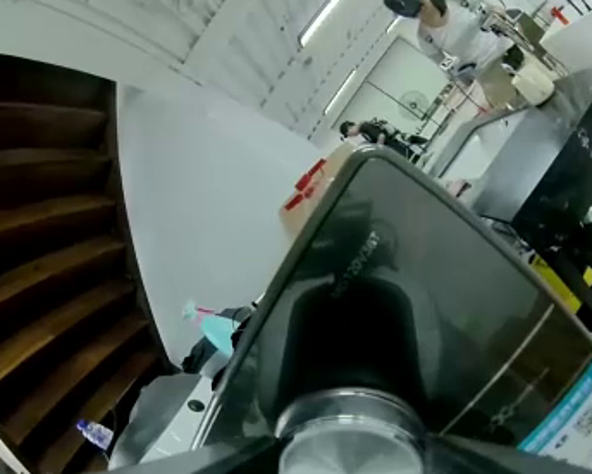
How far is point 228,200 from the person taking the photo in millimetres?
1648

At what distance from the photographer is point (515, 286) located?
2.87 inches

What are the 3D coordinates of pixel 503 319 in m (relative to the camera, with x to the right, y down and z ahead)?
(0.077, 0.027, 0.074)

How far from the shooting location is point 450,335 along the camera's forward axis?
3.09 inches

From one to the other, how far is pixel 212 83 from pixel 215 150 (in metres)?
1.57

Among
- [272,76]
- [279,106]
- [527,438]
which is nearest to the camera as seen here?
[527,438]

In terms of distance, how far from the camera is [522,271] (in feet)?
0.24

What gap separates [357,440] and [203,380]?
0.92m

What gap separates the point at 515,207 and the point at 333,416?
55.7 cm

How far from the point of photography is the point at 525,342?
72mm

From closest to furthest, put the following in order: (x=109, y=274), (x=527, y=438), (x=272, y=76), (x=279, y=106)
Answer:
(x=527, y=438) < (x=109, y=274) < (x=272, y=76) < (x=279, y=106)

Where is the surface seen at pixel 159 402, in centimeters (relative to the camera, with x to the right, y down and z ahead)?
(-43.1, 45.6, 64.7)

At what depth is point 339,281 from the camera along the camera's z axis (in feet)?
0.28

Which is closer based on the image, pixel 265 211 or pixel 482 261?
pixel 482 261

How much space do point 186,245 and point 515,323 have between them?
179.7 centimetres

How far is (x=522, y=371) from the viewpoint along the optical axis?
0.235ft

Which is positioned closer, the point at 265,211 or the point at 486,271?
the point at 486,271

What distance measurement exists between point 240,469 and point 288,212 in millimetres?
1487

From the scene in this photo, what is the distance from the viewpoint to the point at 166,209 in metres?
1.67

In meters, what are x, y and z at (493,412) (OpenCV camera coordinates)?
(0.084, 0.072, 0.074)

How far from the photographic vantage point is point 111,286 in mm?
1575

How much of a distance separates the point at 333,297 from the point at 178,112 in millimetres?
1895

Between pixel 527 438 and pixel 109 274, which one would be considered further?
pixel 109 274
